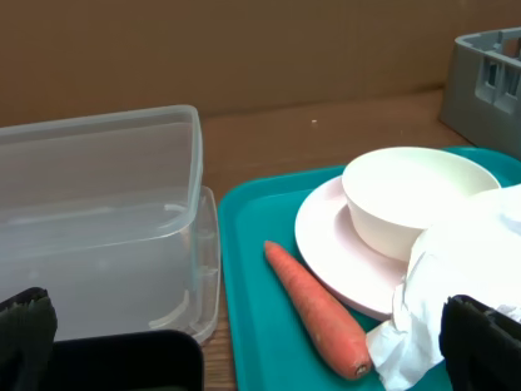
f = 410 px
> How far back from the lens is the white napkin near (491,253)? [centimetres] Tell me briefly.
24.7 centimetres from the camera.
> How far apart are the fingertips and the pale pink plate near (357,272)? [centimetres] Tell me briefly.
Distance is 23.2 centimetres.
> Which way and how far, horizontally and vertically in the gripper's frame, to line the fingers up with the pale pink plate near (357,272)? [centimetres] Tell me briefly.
It's 8.2 centimetres right and 13.5 centimetres down.
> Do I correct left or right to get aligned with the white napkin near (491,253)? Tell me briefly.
Easy: right.
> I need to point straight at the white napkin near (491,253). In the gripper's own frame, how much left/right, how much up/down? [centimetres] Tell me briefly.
You'd move 14.9 centimetres right and 8.4 centimetres down.
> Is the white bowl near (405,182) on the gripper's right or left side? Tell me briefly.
That's right.
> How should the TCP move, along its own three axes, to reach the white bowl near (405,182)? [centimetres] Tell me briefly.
Go 12.8 centimetres right, 8.6 centimetres down and 22.4 centimetres forward.
